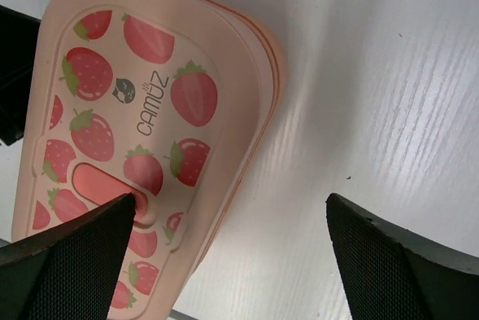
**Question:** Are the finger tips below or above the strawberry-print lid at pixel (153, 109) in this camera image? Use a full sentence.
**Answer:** The finger tips appear below the strawberry-print lid at pixel (153, 109) in the camera image.

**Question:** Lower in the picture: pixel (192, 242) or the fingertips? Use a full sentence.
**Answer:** Pixel (192, 242) is lower in the picture.

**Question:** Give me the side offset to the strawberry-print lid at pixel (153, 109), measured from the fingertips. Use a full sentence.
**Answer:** Centering the tool tip on the strawberry-print lid at pixel (153, 109) calls for a sideways translation of 3.1 cm to the left.

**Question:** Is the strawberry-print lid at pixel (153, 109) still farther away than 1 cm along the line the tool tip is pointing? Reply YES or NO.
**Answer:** YES.

